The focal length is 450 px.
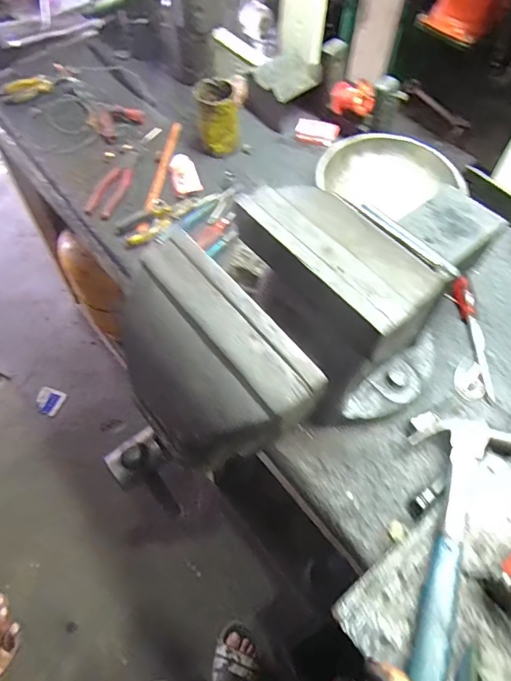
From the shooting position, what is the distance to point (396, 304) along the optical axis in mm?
381

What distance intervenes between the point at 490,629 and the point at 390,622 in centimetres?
10.1

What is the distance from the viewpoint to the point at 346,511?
0.55 metres

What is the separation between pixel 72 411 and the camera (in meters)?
1.49

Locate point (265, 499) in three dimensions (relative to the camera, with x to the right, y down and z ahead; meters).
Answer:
(0.028, 0.456, 1.288)

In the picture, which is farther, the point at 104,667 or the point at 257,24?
the point at 257,24

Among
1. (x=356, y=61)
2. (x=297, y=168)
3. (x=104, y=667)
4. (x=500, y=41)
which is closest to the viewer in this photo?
(x=297, y=168)

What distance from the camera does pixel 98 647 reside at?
119.1cm

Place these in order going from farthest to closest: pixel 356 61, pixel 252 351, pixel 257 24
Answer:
1. pixel 257 24
2. pixel 356 61
3. pixel 252 351

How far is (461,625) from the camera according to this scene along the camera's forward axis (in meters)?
0.46

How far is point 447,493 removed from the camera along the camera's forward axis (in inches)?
21.14

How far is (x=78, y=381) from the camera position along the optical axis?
1.55 metres

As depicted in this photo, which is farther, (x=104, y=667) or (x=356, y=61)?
(x=356, y=61)

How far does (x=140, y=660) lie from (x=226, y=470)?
0.53 meters

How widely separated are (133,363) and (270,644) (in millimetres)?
1029

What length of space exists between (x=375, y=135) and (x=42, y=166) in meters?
0.65

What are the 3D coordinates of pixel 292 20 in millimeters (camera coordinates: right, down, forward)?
(90, -777, 1085)

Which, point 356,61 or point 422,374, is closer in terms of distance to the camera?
point 422,374

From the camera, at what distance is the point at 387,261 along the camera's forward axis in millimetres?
423

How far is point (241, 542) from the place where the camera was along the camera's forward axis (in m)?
1.26

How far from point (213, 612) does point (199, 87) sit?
125.9 centimetres

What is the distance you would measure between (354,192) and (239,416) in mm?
634

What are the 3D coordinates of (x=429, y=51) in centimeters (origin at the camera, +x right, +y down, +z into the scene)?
(65.4, -108.5, 167.7)
